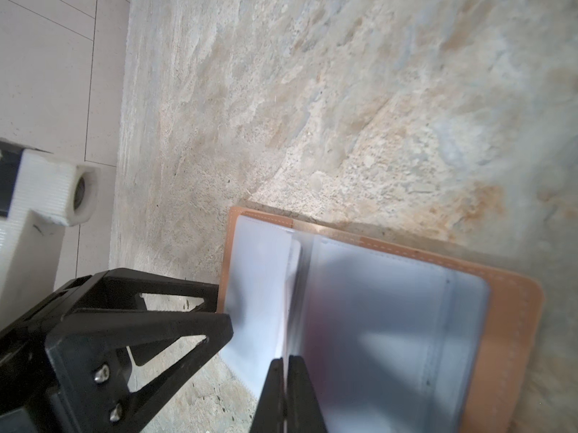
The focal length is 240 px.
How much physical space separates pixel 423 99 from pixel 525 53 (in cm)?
2.9

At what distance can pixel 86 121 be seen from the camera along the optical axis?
1.634ft

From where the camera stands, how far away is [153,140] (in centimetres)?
33.4

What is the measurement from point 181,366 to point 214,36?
0.829 feet

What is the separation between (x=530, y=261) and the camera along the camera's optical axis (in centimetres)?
7.4

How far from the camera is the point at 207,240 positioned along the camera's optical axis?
213mm

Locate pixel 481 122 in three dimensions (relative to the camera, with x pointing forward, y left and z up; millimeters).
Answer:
(87, -67, 30)

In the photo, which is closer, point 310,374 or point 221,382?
point 310,374

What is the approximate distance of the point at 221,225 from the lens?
0.200 meters

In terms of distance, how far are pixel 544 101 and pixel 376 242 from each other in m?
0.065

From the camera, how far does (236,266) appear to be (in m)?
0.172

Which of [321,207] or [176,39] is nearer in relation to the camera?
[321,207]

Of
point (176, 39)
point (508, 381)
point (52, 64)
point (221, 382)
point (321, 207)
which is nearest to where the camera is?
point (508, 381)

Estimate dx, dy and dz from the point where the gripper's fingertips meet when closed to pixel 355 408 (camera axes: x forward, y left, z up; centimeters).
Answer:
(1.1, -3.1, -2.2)

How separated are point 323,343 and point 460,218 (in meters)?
0.078

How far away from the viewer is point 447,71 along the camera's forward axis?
97 millimetres

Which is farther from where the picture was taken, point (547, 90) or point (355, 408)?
point (355, 408)

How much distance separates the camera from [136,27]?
0.437m

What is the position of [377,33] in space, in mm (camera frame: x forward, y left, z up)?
(119, -41, 79)

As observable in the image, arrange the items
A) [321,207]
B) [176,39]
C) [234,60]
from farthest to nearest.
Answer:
[176,39], [234,60], [321,207]

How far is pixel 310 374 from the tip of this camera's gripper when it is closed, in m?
0.035

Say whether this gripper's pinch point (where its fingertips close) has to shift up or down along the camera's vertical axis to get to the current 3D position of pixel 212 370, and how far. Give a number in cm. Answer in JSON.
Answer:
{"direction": "down", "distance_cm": 6.1}

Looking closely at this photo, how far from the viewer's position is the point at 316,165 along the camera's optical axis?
13.6 centimetres

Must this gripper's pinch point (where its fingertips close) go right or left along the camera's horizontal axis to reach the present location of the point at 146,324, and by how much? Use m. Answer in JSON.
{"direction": "left", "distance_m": 0.068}

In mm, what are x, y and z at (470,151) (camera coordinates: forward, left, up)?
(88, -64, 21)

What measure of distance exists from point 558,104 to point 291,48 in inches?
5.22

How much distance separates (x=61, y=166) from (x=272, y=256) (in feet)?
0.358
